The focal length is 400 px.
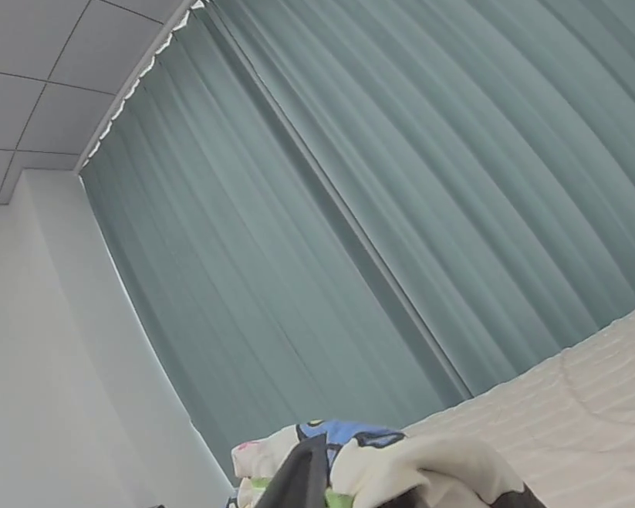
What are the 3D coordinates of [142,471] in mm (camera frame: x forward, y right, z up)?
(2046, -1010, -1256)

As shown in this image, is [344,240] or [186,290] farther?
[186,290]

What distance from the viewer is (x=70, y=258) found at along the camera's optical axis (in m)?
2.431

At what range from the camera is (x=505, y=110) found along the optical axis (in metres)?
1.383

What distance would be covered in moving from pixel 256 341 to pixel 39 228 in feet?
5.541

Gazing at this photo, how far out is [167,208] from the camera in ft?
7.688

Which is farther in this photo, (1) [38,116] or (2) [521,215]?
(1) [38,116]

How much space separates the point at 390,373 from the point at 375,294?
14.31 inches

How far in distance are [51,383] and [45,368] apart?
10.6 cm

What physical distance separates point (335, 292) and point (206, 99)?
129.4 centimetres

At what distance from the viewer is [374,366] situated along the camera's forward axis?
69.83 inches

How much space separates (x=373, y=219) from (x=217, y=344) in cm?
117.4

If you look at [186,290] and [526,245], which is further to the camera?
[186,290]

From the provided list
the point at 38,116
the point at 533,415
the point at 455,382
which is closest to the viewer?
the point at 533,415

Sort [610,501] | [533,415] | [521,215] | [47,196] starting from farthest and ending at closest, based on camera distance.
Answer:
[47,196] → [521,215] → [533,415] → [610,501]

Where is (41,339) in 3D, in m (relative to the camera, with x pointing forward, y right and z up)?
(2.352, -1.856, -0.588)

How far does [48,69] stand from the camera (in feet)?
6.344

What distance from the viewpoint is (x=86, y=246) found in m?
2.576

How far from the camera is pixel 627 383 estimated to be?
27.91 inches

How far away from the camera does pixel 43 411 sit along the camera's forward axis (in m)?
2.115

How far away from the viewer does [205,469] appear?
229.5 cm

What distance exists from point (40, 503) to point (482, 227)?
8.875 ft

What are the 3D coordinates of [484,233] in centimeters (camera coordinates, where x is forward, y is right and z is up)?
(147.8, 65.2, 7.6)
